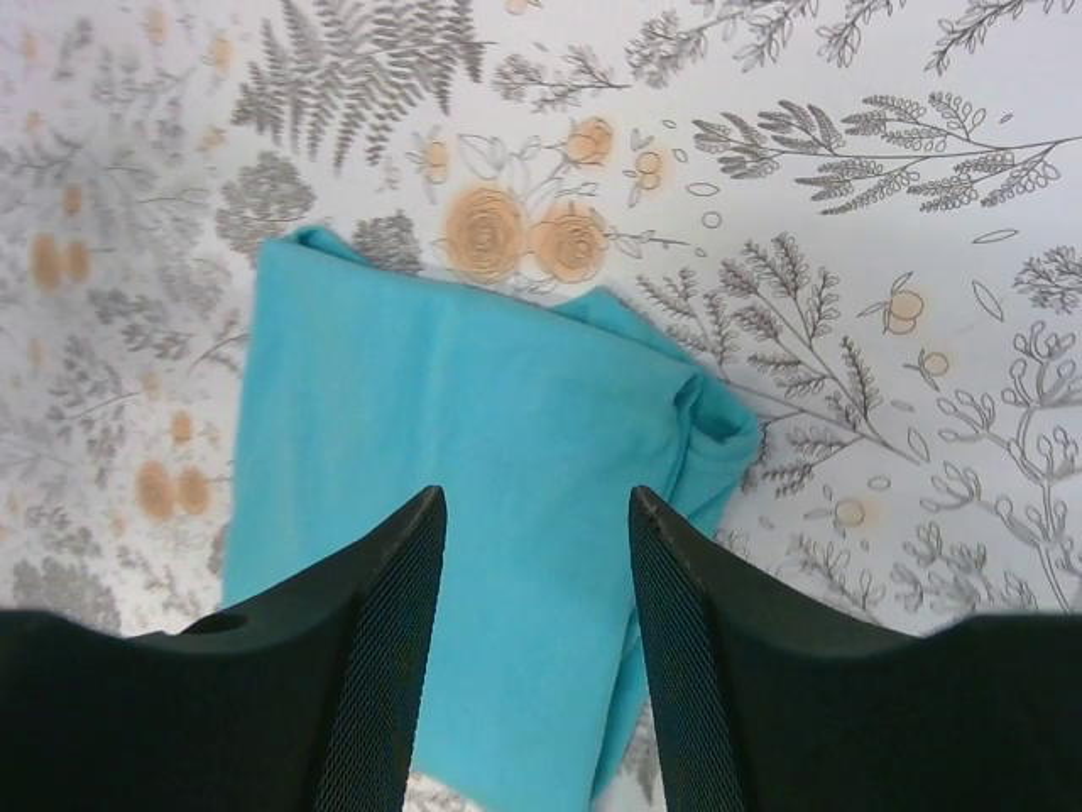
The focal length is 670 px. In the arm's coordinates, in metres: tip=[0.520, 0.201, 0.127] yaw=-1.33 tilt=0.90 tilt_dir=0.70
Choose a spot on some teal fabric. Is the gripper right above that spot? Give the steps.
Teal fabric: pixel (393, 384)
Where the gripper would land: (672, 445)
Offset right in the picture ≈ -0.120 m
Offset up in the picture ≈ 0.017 m
Picture right, in the arm's axes = (cos(yaw), sin(yaw)) = (cos(-1.33), sin(-1.33)) = (0.238, -0.971)
Picture up, in the arm's axes = (-sin(yaw), cos(yaw)) = (0.971, 0.238)
Move = offset right × picture right + offset up × picture up = -0.120 × (0.238, -0.971) + 0.017 × (0.971, 0.238) = (-0.012, 0.121) m
Goal = tip + move = (0.520, 0.201) + (-0.012, 0.121) = (0.508, 0.322) m
Distance to move = √((-0.012)² + 0.121²) = 0.122 m
Lined up (within 0.02 m)? 0.122 ≥ 0.02, so no
